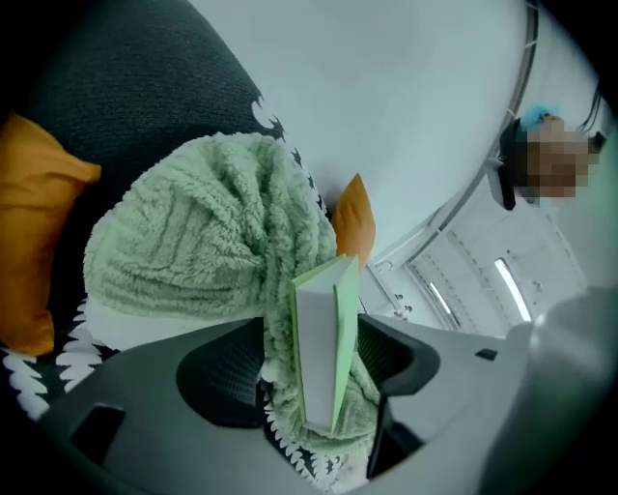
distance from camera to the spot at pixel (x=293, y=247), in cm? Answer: 13.3 centimetres.
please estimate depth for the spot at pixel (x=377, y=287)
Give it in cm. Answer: 106.6 centimetres.
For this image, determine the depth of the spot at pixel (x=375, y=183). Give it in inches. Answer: 18.9 inches.
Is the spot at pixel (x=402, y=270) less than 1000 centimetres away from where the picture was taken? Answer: Yes.
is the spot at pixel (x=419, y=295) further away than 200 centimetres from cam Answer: Yes.
